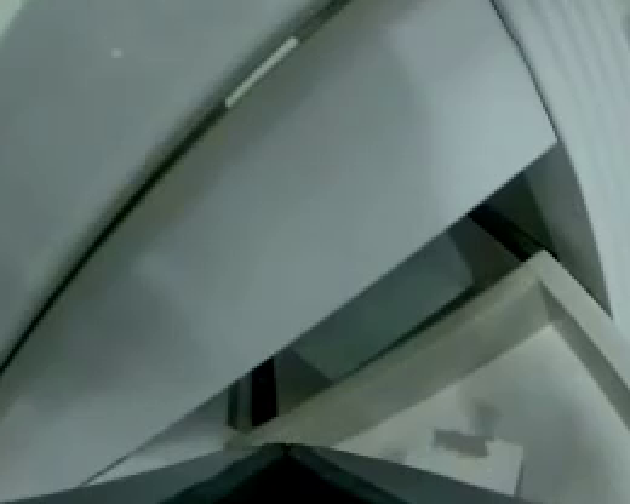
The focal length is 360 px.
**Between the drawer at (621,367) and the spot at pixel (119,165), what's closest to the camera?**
the spot at pixel (119,165)

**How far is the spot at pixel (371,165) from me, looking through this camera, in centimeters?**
12.6 centimeters

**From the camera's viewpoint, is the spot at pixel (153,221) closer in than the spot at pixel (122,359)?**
yes

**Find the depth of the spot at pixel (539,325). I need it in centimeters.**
21.4 centimeters

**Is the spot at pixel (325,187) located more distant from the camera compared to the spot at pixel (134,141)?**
yes

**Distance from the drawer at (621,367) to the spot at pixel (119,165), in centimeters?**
20.4 centimeters

